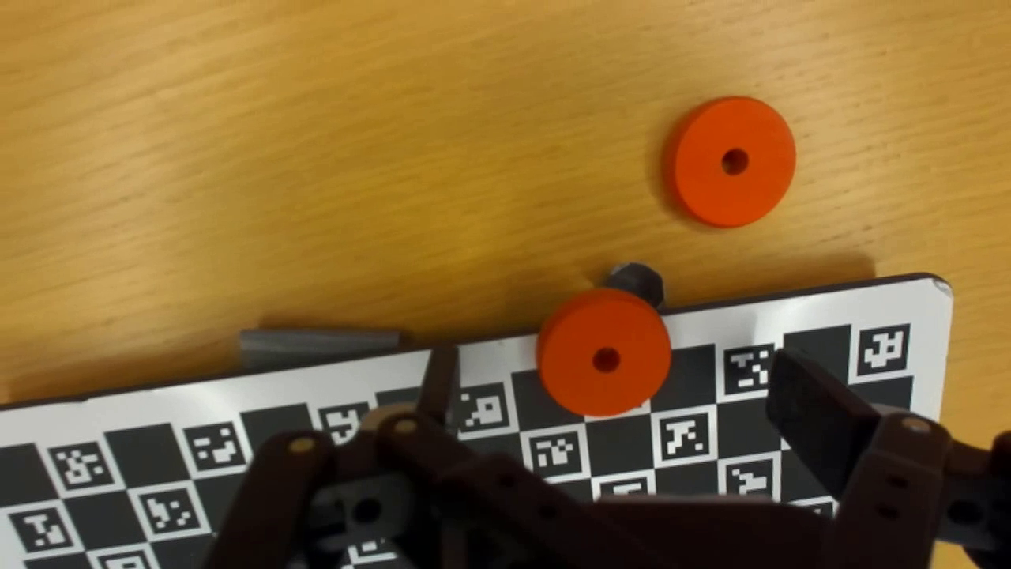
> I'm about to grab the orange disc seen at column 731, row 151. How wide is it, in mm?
About 37 mm.
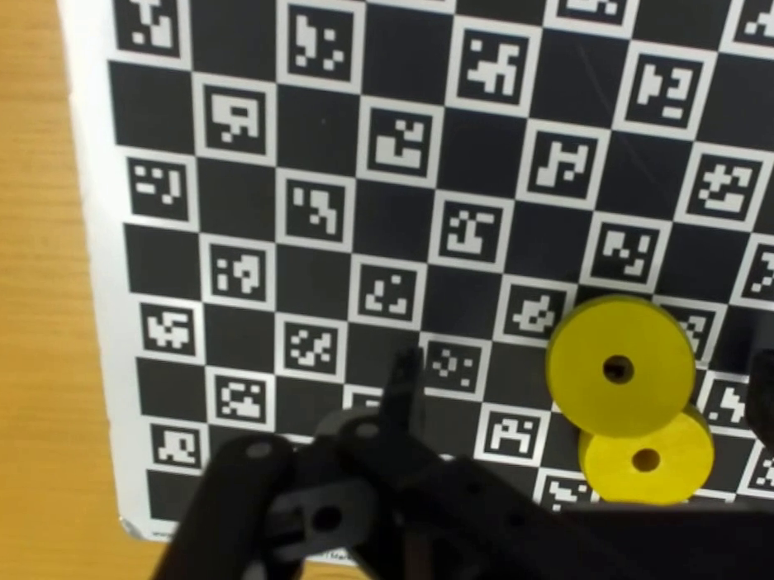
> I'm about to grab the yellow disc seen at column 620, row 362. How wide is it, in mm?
About 36 mm.
